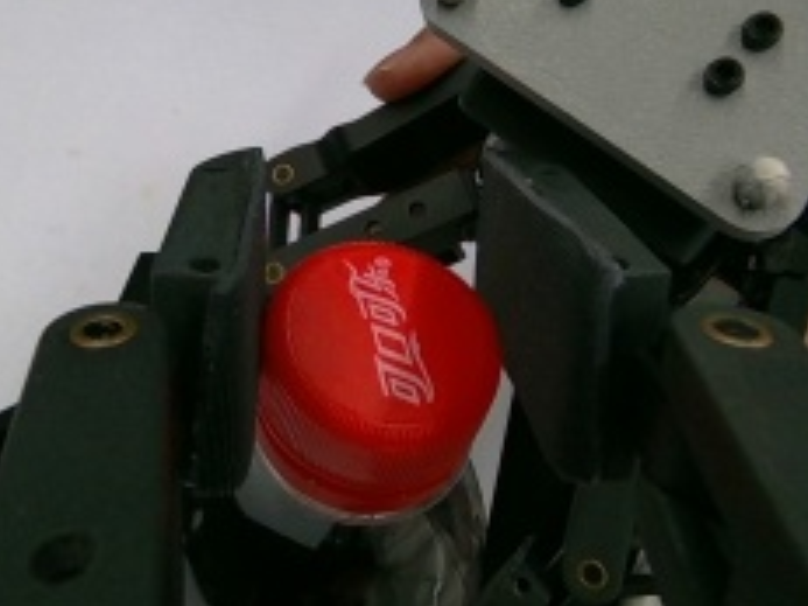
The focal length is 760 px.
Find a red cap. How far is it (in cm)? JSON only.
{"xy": [379, 366], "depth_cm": 9.6}
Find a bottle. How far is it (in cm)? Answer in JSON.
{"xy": [334, 478], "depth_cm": 9.7}
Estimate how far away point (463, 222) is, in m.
0.160
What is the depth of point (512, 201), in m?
0.095
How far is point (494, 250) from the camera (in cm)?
10.2
